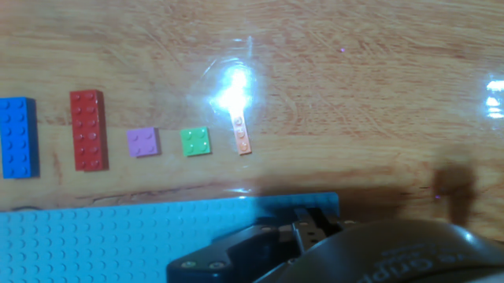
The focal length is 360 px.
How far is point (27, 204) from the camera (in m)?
0.22
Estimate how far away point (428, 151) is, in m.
0.23
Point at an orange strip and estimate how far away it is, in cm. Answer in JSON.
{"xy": [237, 116], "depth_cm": 22.3}
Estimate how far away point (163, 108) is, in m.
0.22
